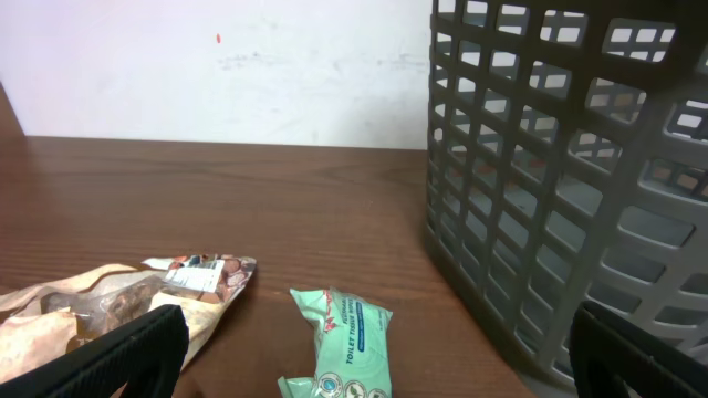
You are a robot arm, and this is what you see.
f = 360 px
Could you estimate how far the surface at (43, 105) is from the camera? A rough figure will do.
23 inches.

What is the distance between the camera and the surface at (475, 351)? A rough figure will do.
11 inches.

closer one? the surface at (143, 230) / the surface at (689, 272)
The surface at (689, 272).

